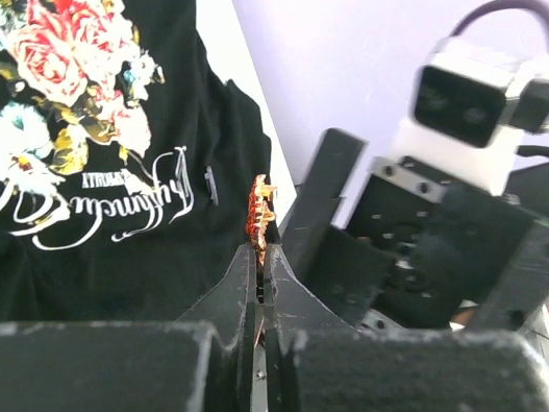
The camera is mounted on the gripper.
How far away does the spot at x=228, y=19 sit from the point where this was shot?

62.4 centimeters

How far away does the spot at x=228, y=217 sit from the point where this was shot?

47.7 centimeters

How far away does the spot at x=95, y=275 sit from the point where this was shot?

27.8 centimeters

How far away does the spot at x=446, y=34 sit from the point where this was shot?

66.3 centimeters

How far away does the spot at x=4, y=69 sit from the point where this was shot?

24.9 centimeters

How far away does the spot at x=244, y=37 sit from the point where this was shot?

66.9 centimeters

